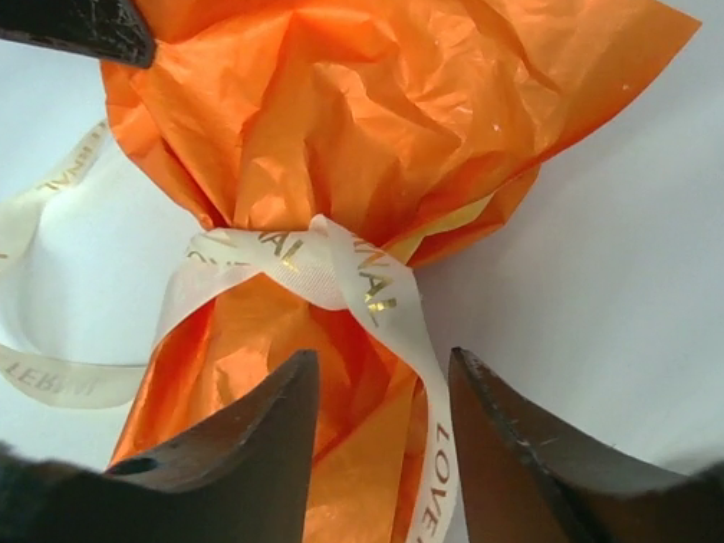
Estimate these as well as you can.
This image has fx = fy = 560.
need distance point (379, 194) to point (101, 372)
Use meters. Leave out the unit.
0.177
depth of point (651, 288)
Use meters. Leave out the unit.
0.235
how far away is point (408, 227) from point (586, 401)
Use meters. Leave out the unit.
0.104
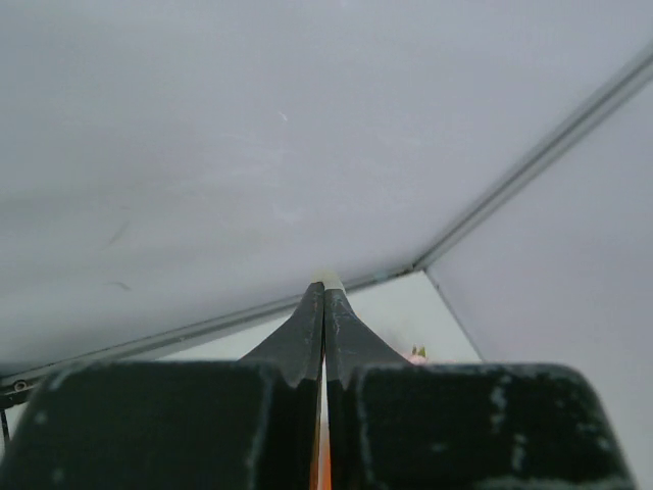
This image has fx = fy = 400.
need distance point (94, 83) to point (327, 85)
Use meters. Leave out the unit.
0.151
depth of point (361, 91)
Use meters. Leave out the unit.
0.314
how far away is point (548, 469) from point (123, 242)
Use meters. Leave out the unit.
0.367
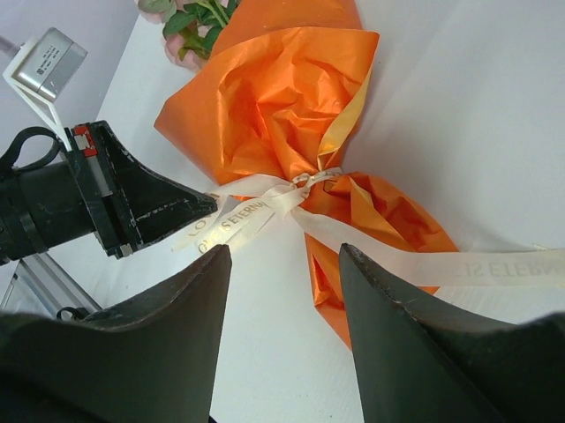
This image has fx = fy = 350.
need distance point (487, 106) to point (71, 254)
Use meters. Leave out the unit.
0.584
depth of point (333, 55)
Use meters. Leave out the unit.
0.280
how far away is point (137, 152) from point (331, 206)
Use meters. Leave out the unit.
0.340
